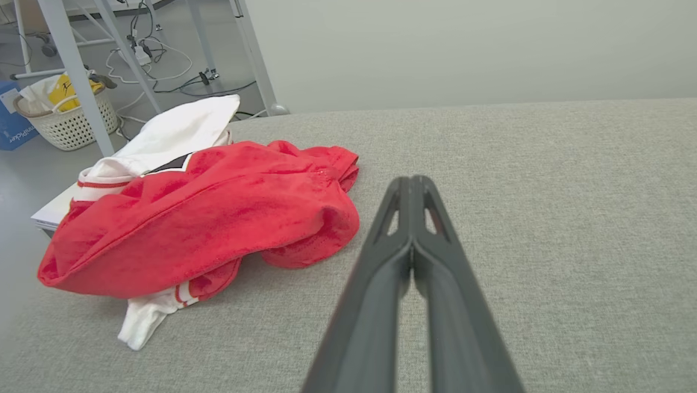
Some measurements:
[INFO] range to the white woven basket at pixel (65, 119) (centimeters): 123.2
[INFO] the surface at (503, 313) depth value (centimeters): 22.6
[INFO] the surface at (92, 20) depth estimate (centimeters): 245.7
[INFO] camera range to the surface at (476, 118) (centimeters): 40.8
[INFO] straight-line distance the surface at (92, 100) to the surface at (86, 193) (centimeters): 91.5
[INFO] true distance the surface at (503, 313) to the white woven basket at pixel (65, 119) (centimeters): 145.1
